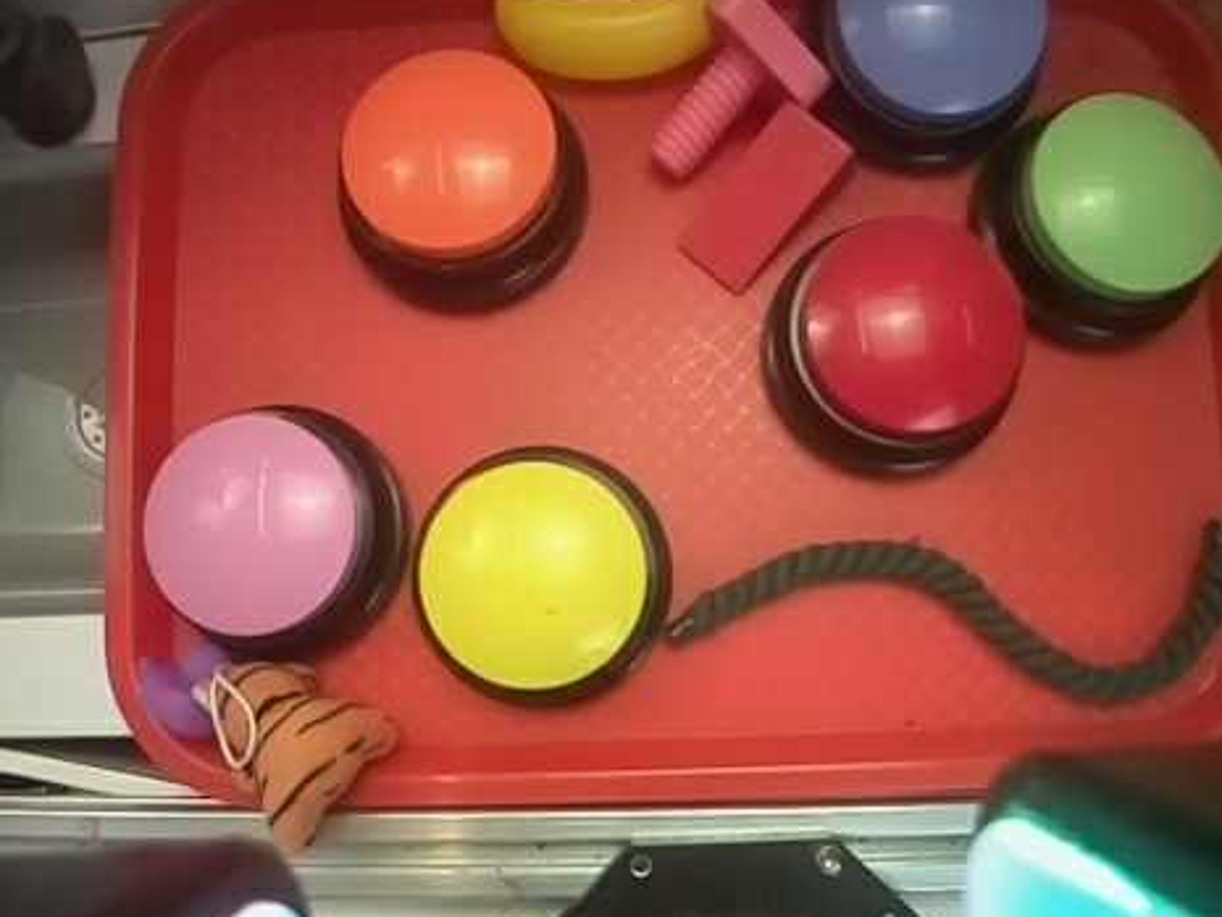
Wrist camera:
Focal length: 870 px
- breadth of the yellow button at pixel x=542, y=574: 82 mm
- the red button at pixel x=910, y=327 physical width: 76 mm
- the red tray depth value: 303 mm
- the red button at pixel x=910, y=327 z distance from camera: 271 mm
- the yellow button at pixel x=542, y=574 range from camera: 264 mm
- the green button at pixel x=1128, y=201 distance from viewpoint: 274 mm
